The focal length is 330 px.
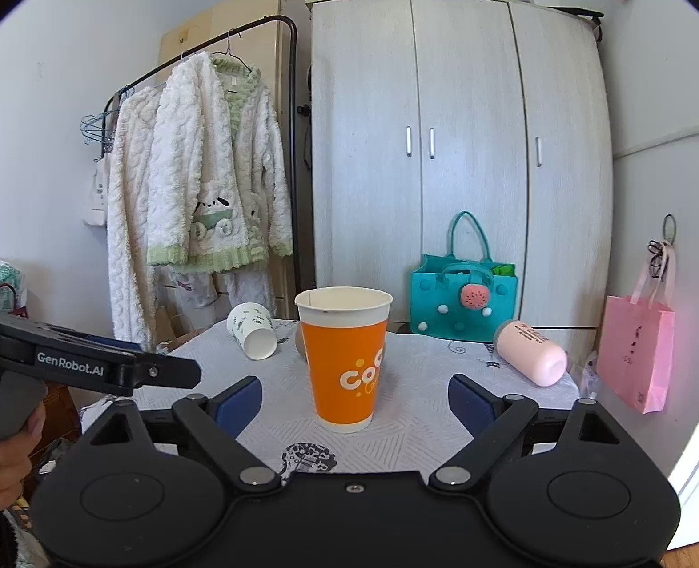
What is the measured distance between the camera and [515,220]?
96.1 cm

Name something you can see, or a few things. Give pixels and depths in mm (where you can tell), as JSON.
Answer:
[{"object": "white wardrobe", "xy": [457, 164], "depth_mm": 960}, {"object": "teal bag", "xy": [463, 302], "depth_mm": 833}, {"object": "pink bag", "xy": [637, 351]}]

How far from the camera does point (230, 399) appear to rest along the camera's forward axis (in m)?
0.10

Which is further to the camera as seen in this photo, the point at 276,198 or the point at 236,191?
the point at 276,198

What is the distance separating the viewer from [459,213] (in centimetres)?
99.2

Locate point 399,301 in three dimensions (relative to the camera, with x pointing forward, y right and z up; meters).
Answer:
(1.096, 0.168, -0.057)

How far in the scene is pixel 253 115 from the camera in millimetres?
916

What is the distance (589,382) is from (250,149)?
53.26 inches

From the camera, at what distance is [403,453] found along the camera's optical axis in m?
0.28

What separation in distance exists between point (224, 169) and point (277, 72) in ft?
1.81

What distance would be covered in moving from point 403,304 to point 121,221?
3.119 feet

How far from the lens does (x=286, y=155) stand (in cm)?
109.1

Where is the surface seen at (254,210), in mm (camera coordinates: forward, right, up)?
(959, -286, 225)

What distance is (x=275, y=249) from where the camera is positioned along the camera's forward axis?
1.06 meters

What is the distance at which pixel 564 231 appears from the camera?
0.93 m

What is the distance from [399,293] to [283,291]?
18.84 inches

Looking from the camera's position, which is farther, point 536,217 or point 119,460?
point 536,217

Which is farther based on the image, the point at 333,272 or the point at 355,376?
the point at 333,272
